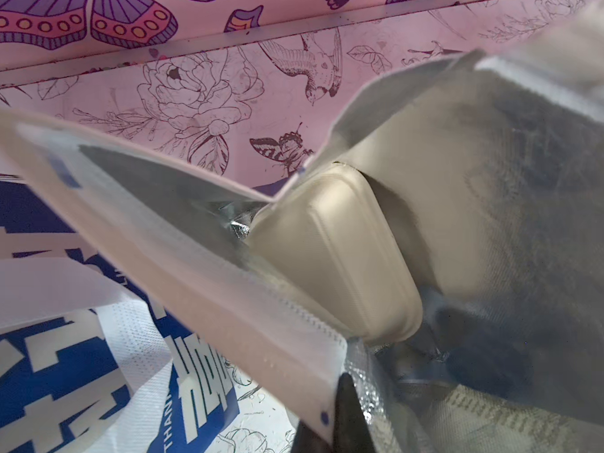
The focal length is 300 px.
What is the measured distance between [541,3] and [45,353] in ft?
2.34

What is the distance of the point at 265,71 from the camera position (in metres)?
0.38

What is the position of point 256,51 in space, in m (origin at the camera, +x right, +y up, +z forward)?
(-0.056, 0.209, 0.389)

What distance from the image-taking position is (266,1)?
0.38 meters

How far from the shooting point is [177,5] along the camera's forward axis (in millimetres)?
360

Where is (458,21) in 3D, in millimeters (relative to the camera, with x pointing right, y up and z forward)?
(238, 291, 426)

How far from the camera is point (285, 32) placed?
0.40m

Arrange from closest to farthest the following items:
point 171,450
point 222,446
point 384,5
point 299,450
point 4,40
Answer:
point 299,450 → point 171,450 → point 222,446 → point 4,40 → point 384,5

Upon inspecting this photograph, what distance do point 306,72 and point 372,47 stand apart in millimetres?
103

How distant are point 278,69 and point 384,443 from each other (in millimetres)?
398

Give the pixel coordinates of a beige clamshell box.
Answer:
(337, 253)

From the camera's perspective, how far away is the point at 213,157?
0.36 metres

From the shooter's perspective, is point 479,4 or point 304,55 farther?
point 479,4

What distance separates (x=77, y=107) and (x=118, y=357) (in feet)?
0.99

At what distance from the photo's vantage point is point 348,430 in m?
0.07

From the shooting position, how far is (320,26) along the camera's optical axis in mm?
412

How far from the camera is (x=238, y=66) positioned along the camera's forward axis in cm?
38.3

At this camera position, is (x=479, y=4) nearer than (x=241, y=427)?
No
